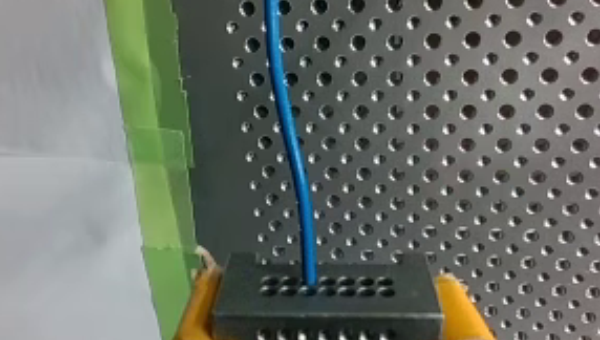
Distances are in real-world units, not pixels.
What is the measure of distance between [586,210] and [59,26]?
32.7cm

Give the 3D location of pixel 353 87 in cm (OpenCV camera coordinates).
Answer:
(3.0, -4.7, 35.8)

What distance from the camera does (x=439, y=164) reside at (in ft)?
1.208

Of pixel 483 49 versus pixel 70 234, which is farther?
pixel 70 234

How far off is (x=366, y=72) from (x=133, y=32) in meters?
0.136

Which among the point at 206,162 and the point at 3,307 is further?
the point at 3,307

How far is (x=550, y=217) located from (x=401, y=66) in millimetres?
127

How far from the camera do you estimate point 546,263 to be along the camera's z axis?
0.383m

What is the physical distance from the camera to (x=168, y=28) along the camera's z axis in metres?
0.365

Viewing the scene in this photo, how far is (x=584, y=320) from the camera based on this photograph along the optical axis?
0.397 metres

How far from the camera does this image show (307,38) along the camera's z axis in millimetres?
351

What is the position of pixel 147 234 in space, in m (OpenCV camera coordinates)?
(-0.105, 0.044, 0.438)

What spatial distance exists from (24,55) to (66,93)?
3.3 centimetres

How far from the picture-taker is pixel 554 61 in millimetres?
328

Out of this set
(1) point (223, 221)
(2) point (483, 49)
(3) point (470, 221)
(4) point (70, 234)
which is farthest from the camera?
(4) point (70, 234)

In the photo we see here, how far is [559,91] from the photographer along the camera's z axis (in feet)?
1.096

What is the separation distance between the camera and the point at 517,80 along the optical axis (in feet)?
1.103

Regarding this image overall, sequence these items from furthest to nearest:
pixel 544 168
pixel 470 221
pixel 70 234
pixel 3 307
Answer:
pixel 3 307 > pixel 70 234 > pixel 470 221 > pixel 544 168

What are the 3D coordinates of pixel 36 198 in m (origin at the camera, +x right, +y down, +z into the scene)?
(-0.185, 0.020, 0.451)

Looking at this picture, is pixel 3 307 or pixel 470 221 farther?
pixel 3 307

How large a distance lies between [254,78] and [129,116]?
8.6 centimetres

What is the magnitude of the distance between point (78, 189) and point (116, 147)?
1.95 inches

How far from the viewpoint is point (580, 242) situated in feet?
1.220
